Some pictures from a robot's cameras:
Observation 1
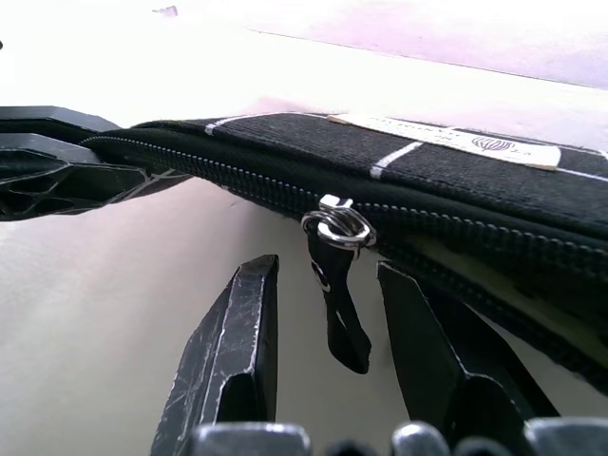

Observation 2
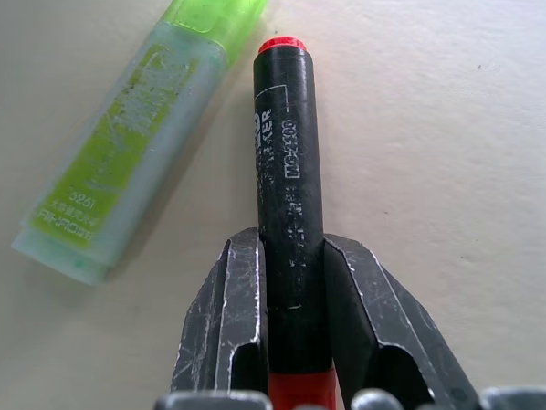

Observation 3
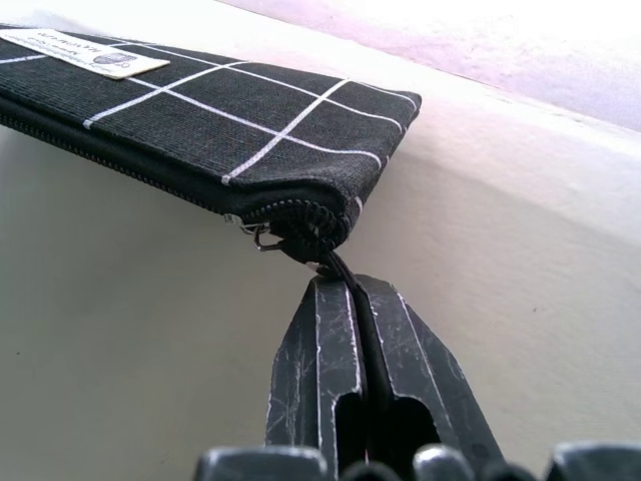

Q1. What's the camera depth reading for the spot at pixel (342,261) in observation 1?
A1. 77 mm

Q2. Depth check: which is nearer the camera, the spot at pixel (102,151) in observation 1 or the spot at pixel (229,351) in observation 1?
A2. the spot at pixel (229,351) in observation 1

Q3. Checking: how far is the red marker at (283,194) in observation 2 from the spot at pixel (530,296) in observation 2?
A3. 78 mm

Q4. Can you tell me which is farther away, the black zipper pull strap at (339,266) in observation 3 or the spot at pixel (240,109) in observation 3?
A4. the spot at pixel (240,109) in observation 3

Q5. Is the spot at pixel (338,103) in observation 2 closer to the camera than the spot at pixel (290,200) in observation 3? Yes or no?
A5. no

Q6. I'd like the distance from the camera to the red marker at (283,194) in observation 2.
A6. 91 mm

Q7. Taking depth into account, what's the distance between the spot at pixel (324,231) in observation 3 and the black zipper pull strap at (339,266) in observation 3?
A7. 9 mm

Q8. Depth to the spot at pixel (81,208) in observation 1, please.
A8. 116 mm

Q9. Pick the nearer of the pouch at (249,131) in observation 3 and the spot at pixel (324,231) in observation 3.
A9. the spot at pixel (324,231) in observation 3

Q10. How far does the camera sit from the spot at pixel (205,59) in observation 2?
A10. 109 mm

